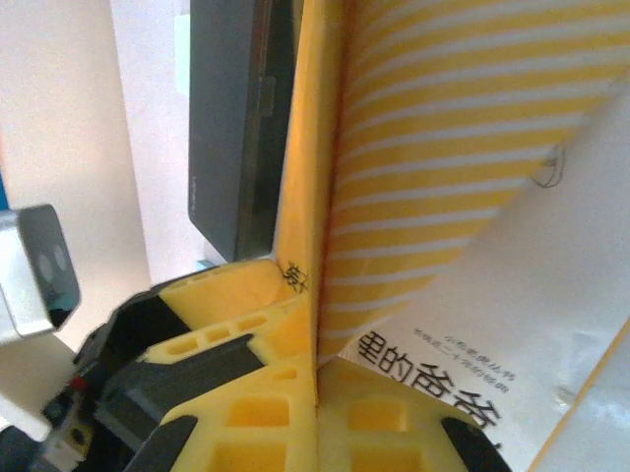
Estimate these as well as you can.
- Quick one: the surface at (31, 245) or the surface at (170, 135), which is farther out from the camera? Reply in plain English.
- I'd go with the surface at (170, 135).
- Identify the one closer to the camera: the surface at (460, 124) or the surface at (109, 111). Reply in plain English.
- The surface at (460, 124) is closer to the camera.
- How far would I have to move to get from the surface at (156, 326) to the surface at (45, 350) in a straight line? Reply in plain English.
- Looks like 4.9 centimeters.
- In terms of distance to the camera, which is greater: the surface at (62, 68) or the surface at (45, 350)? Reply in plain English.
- Looks like the surface at (62, 68).
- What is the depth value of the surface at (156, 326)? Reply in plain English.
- About 18.8 centimeters from the camera.
